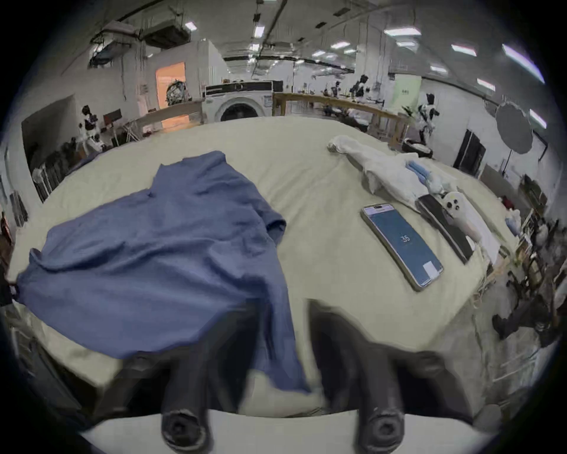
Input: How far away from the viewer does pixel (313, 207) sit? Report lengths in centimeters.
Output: 24.3 centimeters
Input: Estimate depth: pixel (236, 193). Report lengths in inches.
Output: 9.6 inches
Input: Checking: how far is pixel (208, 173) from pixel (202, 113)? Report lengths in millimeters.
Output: 1474 millimeters
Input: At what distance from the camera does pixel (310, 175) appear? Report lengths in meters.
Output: 0.311 meters
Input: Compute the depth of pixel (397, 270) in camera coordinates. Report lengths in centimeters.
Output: 17.0 centimeters
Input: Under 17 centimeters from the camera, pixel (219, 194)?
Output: No
